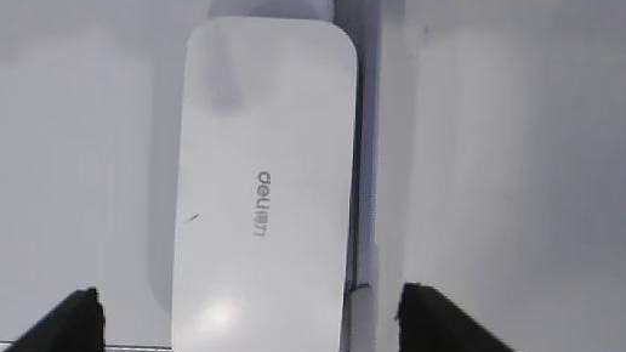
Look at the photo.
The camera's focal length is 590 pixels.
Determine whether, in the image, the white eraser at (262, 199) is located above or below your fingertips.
above
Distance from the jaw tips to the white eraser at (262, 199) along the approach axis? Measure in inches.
3.5 inches
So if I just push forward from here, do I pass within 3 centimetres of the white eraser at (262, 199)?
yes
